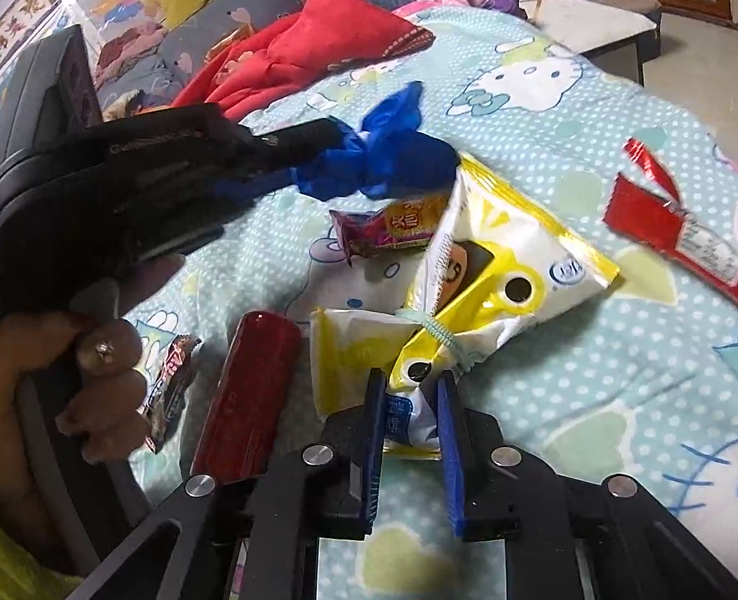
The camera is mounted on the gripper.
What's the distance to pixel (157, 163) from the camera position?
Approximately 9.9 cm.
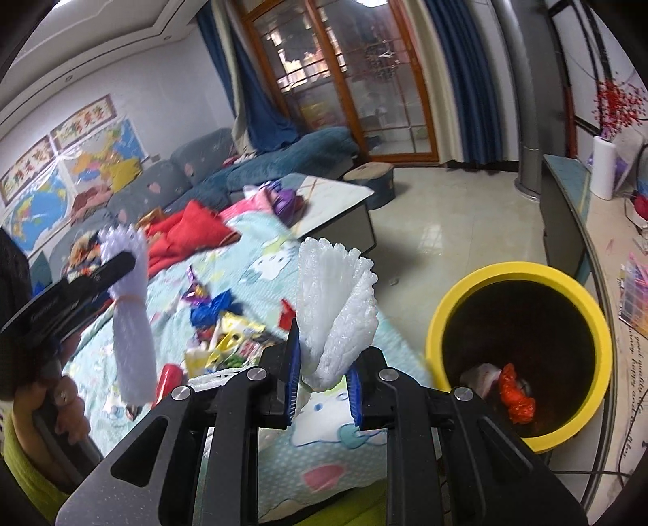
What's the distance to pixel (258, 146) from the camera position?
Approximately 224.7 cm.
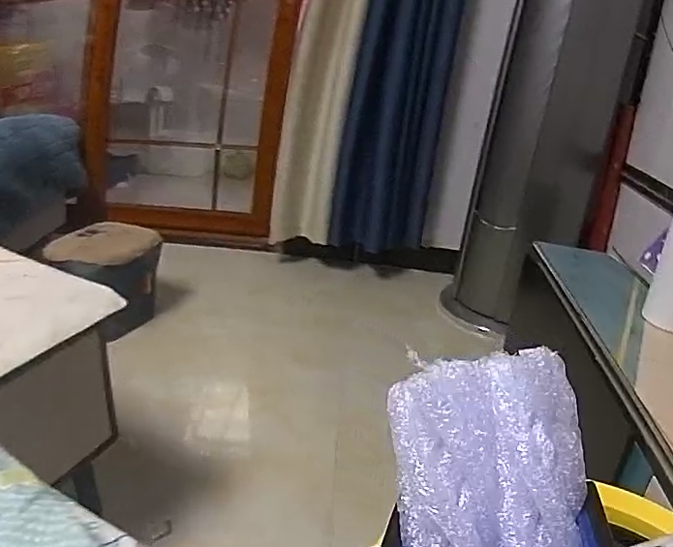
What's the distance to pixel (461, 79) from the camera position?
Approximately 196.1 cm.
